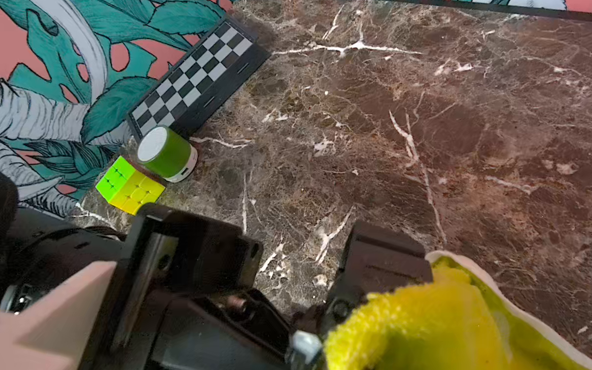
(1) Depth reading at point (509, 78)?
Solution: 33.5 centimetres from the camera.
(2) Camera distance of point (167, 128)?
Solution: Its depth is about 50.4 centimetres.
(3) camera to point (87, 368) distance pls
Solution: Roughly 12.4 centimetres from the viewpoint.
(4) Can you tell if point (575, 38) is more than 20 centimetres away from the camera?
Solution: Yes.
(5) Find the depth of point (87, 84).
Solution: The camera is 63.0 centimetres from point (87, 84).
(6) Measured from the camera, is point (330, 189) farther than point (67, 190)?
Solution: No.
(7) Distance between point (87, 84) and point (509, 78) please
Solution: About 66.4 centimetres, straight-line.
